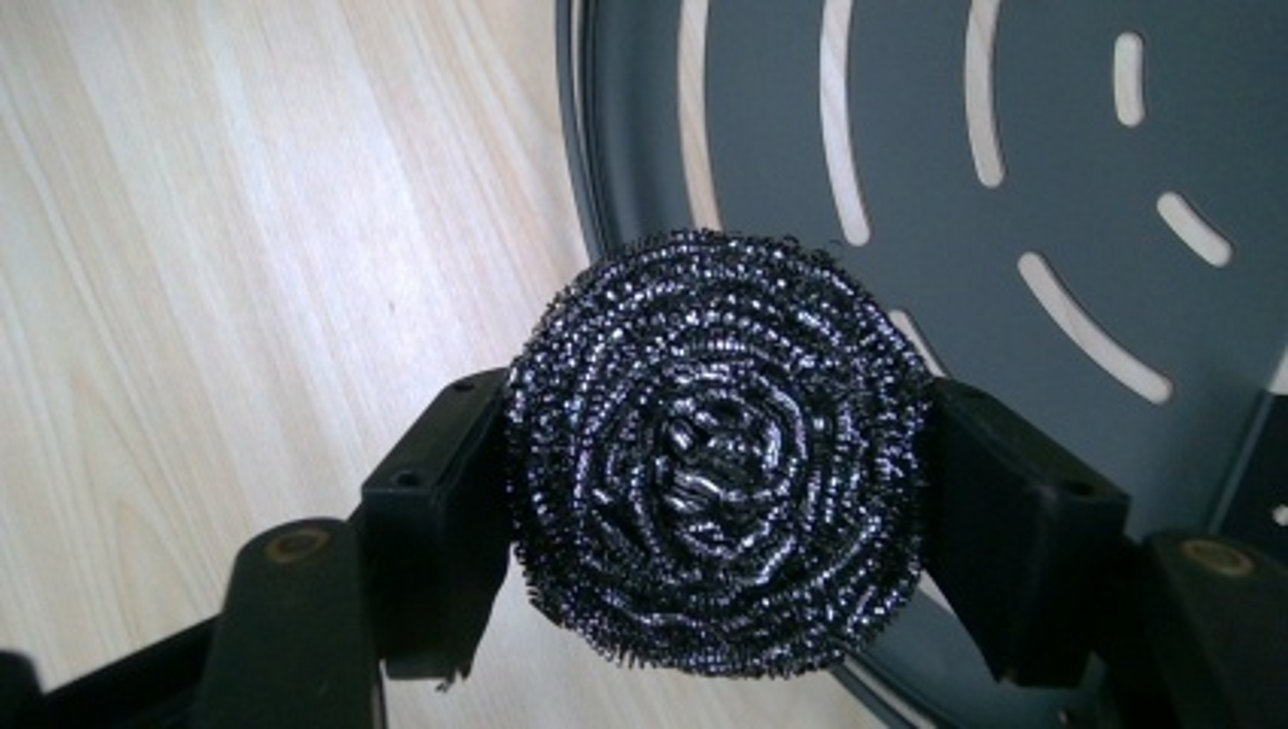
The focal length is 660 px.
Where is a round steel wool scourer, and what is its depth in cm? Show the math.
Position in the image: (718, 396)
Edges: (705, 671), (727, 235)
Apparent size = sqrt((727 - 705)^2 + (671 - 235)^2) = 437 px
True size: about 5.6 cm
Distance from the camera = focal length * true size / apparent size = 660 * 5.6 / 437 = 8.5 cm
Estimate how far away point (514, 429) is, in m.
0.085
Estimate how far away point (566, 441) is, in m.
0.083
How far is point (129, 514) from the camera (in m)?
0.202
